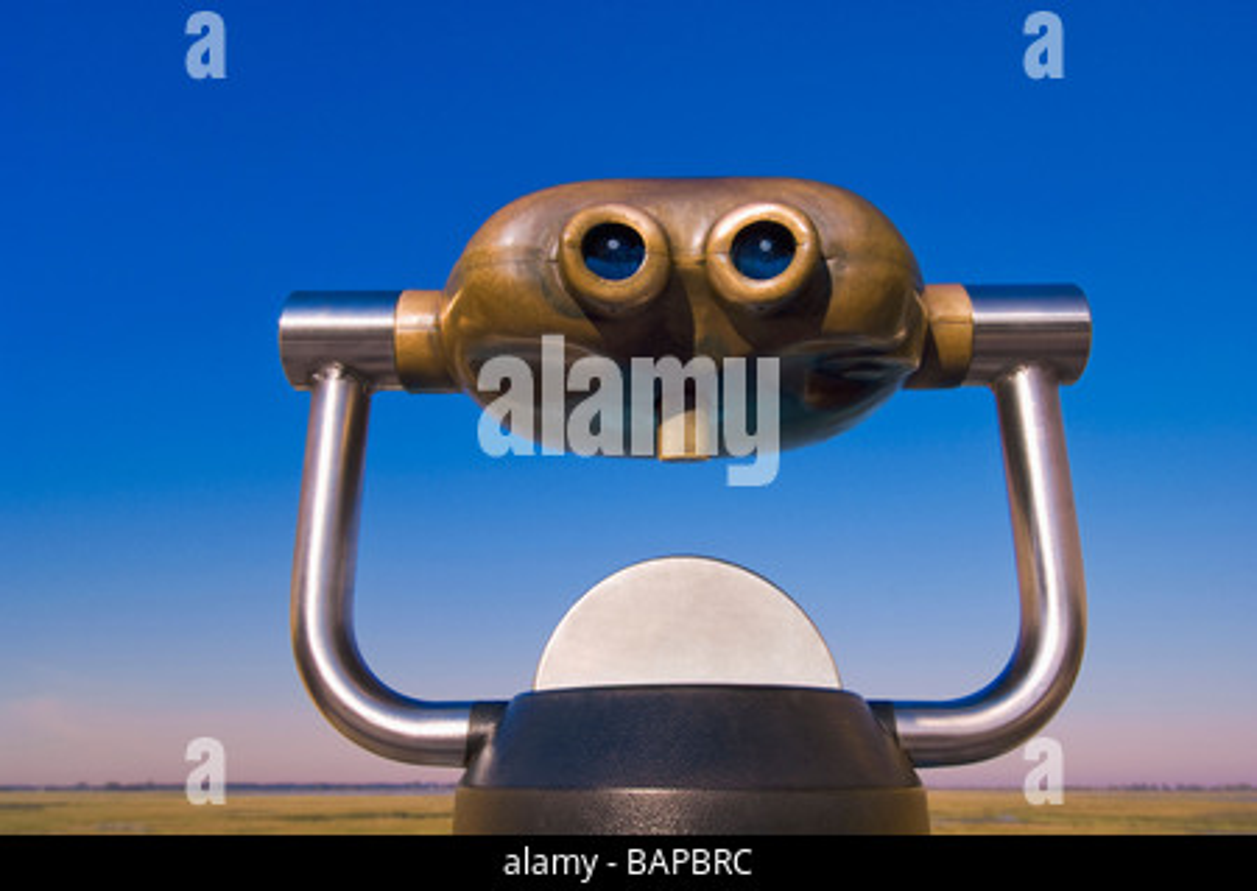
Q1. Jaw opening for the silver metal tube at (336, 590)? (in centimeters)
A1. 4.8

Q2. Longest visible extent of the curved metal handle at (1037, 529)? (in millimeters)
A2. 356

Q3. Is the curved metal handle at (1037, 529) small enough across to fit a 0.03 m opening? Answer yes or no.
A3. No.

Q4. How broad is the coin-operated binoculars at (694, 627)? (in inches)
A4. 21.5

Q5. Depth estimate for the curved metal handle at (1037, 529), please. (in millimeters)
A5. 1482

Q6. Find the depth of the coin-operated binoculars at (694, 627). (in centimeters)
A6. 142.2

